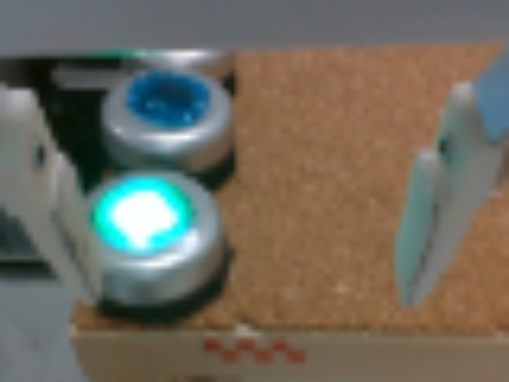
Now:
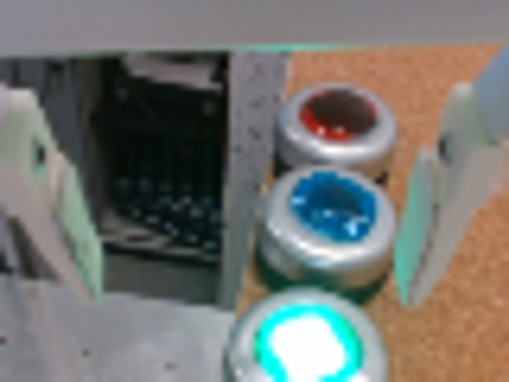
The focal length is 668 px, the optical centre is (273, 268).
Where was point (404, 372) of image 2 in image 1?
[252, 240]
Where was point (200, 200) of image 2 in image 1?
hidden
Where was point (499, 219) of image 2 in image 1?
[342, 107]
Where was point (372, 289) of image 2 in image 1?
[220, 174]
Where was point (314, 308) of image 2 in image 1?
[149, 183]
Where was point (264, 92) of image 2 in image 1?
hidden
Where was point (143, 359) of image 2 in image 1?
hidden
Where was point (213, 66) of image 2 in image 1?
hidden
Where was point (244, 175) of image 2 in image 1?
hidden
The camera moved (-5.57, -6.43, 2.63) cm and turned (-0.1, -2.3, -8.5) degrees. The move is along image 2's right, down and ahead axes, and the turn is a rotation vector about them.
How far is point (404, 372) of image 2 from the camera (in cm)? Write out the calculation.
In image 1: (252, 240)
Lens distortion: small
Corrected for the turn = (252, 240) rotated by (0.1, 2.3, 8.5) degrees = (283, 238)
Parallax in y = 238 − 372 = -134 px
Pixels from centre = 238 − 268 = -30 px
Depth = (focal length × move down − pixels from centre × move ahead) / parallax = (668 × (-6.43) − (-30) × 2.63) / (-134) = (-4295.24 − (-78.9)) / (-134) = -4216.34 / (-134) = 31.5 cm
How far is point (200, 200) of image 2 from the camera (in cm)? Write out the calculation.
In image 1: hidden, so can't triangulate
Depth ≈ 191.7 cm
